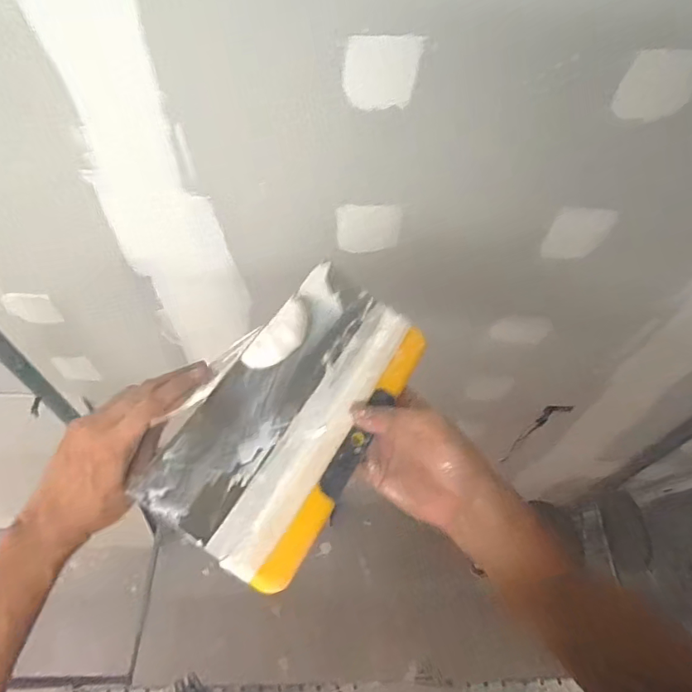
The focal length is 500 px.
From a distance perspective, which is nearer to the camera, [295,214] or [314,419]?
[314,419]

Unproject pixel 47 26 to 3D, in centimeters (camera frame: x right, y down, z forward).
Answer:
(-40.1, -42.9, 67.0)

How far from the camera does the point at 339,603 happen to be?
1.99 m

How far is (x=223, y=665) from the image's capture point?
1.78m

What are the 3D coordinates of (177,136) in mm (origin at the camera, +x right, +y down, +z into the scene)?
(-270, -335, 799)

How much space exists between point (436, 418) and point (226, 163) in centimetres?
75.4

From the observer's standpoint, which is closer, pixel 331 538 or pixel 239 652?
pixel 239 652

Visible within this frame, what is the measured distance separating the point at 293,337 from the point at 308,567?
191.4 cm

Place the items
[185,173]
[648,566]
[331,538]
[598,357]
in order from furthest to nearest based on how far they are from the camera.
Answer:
[331,538] → [648,566] → [598,357] → [185,173]

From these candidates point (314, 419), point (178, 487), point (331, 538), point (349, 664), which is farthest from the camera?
point (331, 538)

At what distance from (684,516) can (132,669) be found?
6.065 ft

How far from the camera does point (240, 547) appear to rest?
1.091 ft

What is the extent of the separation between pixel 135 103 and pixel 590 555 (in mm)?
1955

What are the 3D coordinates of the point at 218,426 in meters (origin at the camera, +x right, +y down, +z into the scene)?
(-0.092, 0.058, 0.360)

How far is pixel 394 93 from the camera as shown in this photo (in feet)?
2.40

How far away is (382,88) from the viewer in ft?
2.38

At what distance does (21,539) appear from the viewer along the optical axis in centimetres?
39.5

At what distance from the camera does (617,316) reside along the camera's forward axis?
1.29m

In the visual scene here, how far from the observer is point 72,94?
74.4 cm

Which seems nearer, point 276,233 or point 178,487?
point 178,487

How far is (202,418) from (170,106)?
23.98 inches

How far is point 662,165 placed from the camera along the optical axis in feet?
3.38

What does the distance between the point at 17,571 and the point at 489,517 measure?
369 millimetres
